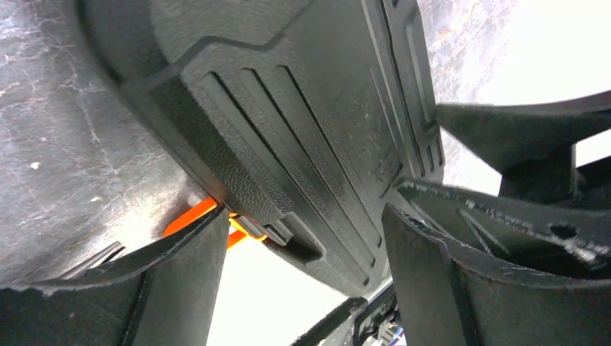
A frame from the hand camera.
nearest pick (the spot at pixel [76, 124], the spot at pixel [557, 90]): the spot at pixel [76, 124]
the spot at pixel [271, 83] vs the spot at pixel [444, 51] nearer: the spot at pixel [271, 83]
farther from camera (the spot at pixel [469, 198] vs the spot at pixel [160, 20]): the spot at pixel [469, 198]
